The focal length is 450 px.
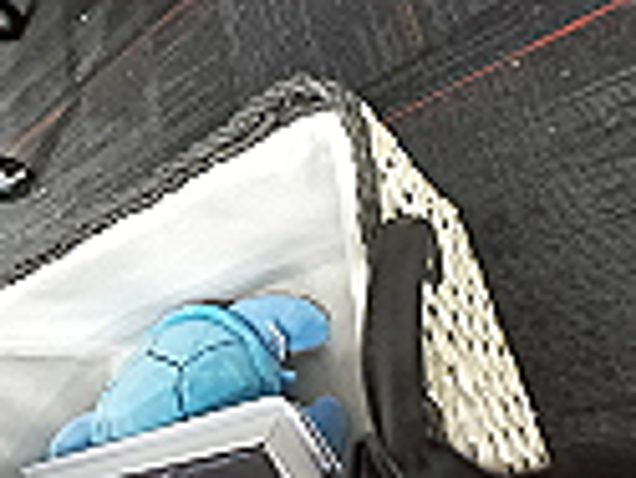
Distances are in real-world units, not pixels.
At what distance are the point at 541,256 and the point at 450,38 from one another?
0.20m

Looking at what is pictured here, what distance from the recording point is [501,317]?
326mm

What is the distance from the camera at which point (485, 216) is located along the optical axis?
343 mm

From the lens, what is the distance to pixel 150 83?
600mm

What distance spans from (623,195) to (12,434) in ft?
1.63

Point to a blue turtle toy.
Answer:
[195, 368]

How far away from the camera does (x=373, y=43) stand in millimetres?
420

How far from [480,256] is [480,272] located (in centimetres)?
1.2

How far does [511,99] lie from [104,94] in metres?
0.57

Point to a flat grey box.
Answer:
(206, 444)

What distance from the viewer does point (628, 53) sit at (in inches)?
12.10

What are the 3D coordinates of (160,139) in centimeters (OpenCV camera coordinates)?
(-20.3, -12.8, 57.2)

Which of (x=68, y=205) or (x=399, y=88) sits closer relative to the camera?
(x=399, y=88)

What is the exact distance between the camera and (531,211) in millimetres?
326

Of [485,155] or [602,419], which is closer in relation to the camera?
[602,419]

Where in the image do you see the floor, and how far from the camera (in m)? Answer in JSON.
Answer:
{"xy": [613, 190], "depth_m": 0.301}

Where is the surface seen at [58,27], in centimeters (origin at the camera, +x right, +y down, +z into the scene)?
(-45.0, -36.6, 76.5)

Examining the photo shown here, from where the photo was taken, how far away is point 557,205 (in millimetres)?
317

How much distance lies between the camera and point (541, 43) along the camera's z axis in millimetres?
339

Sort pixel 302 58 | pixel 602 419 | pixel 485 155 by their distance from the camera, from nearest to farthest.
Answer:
1. pixel 602 419
2. pixel 485 155
3. pixel 302 58

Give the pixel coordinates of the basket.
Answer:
[460,343]
